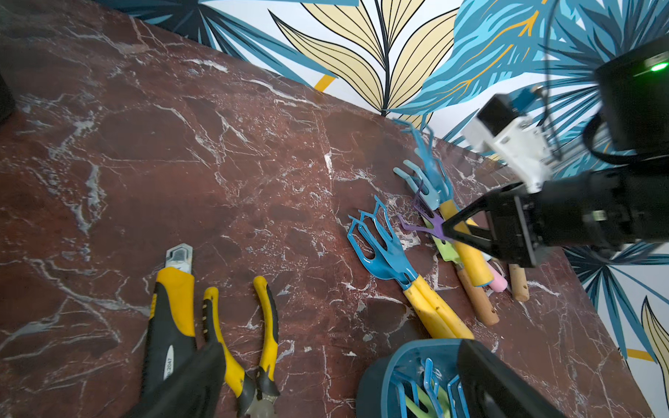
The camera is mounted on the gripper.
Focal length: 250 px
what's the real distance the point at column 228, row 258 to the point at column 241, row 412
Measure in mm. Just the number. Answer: 123
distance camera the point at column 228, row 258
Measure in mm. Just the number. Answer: 253
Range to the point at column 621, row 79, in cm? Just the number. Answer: 16.0
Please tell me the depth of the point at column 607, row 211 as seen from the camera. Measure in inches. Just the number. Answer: 7.0
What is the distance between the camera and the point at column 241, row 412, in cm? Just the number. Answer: 19.2
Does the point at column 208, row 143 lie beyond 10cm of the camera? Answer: Yes
